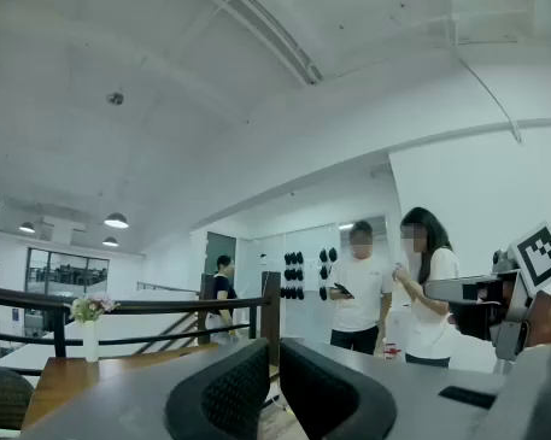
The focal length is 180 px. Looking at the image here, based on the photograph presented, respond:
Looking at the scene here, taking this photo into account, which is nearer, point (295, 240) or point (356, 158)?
point (356, 158)

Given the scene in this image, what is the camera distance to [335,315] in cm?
125.9

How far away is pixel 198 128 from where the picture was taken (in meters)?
2.711

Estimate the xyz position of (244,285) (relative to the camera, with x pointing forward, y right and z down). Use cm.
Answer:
(430.3, -78.7, 162.1)

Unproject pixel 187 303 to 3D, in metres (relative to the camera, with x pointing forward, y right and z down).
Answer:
(1.044, -0.586, 0.538)

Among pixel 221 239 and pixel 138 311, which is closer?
pixel 138 311

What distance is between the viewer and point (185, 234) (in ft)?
12.147

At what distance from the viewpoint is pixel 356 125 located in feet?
4.831

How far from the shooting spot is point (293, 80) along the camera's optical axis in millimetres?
2067

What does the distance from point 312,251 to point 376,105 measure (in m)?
2.731

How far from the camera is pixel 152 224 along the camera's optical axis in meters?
4.540

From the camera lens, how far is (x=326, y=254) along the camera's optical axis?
336.4cm

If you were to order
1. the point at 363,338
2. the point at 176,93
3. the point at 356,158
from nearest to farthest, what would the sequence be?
1. the point at 363,338
2. the point at 356,158
3. the point at 176,93

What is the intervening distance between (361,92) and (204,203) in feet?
8.271

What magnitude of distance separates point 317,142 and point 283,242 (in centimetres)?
269.3

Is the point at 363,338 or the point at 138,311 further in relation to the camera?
the point at 363,338

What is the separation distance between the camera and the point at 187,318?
7.267 feet

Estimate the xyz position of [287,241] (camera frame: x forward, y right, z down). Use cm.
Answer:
(400.7, 27.0, 47.8)

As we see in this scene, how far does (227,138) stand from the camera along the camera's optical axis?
9.429ft

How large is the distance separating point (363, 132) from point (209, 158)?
2.557 metres

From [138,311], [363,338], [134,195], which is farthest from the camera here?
[134,195]

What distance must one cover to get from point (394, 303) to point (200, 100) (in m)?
3.605

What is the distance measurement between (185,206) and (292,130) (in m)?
2.433
